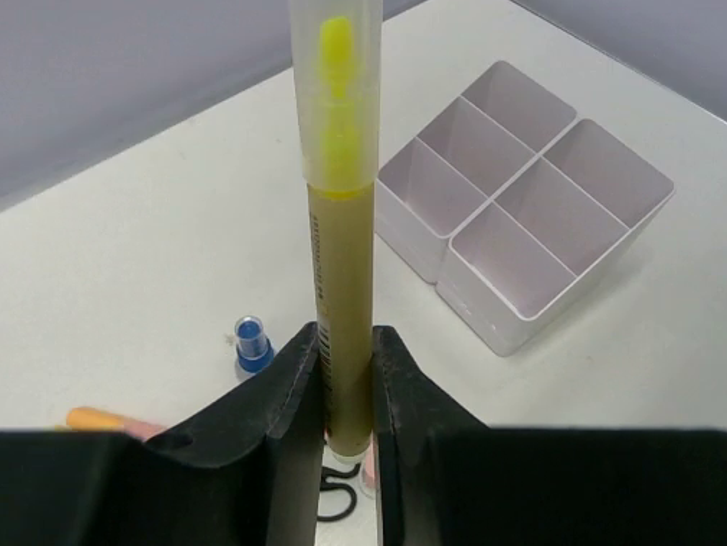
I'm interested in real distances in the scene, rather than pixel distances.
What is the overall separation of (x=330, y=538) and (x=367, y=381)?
0.321 meters

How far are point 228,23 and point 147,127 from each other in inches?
5.80

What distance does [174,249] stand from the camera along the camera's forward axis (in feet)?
1.727

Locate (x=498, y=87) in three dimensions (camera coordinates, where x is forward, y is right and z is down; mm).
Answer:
(515, 125, -171)

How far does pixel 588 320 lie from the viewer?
0.505 m

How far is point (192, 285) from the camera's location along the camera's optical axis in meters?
0.505

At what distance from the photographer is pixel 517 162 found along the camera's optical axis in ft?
1.584

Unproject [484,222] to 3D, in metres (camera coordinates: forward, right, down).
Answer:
(0.467, 0.100, -0.042)

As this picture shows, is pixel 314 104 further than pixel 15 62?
No

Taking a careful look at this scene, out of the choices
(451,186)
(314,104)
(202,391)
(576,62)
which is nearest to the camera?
(314,104)

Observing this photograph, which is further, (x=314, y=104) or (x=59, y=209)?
(x=59, y=209)

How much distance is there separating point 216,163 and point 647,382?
18.20 inches

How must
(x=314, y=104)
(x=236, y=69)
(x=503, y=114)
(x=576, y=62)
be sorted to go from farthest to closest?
(x=576, y=62) > (x=236, y=69) > (x=503, y=114) > (x=314, y=104)

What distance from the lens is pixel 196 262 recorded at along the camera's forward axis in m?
0.519

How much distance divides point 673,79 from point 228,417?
0.847m

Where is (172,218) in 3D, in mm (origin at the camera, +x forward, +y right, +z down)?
(548, -186, -53)

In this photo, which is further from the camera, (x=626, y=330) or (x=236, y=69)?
(x=236, y=69)

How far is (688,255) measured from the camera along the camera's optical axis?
553 mm

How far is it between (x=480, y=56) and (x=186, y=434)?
0.736 m

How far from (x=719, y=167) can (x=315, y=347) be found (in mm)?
668

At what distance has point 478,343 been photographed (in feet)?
1.596

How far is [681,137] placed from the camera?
0.655 metres

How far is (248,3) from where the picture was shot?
0.628 m
